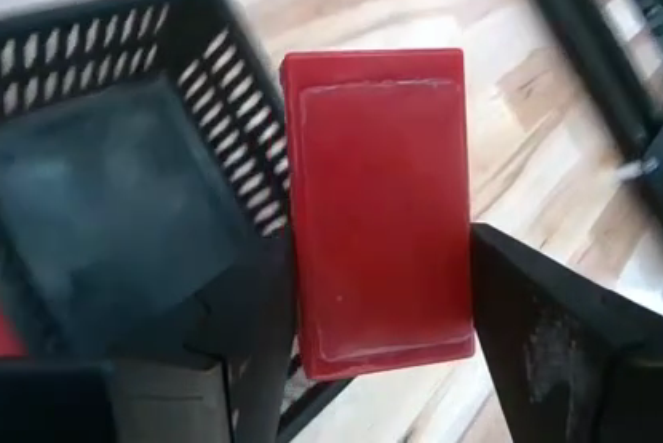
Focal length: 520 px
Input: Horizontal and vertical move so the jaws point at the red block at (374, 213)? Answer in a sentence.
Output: I'd say 0.3cm to the left and 1.3cm up.
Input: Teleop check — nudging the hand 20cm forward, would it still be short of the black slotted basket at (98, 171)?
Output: No
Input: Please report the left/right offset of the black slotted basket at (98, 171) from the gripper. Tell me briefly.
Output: Something like 10.6cm to the left.
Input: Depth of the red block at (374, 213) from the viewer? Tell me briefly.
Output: Depth: 9.6cm.
